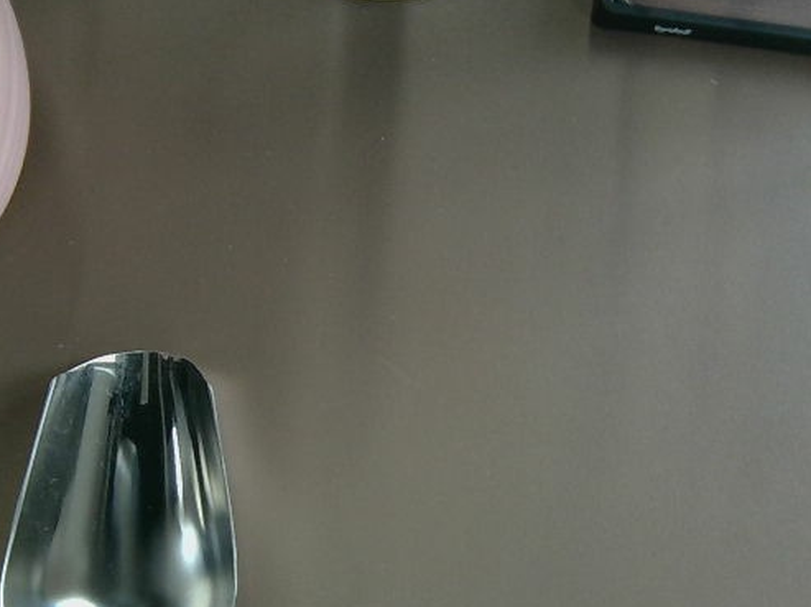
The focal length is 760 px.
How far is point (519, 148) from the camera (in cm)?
33.5
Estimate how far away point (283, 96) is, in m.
0.34
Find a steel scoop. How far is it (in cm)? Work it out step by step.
Location: (117, 586)
Edges: (10, 534), (236, 586)
Size in pixels = sqrt((236 - 10)^2 + (586 - 534)^2) = 232 px
Physical size ≈ 9.6 cm
Depth = focal length * physical size / size in pixels = 760 * 9.6 / 232 = 31.4 cm
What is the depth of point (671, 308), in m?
0.34
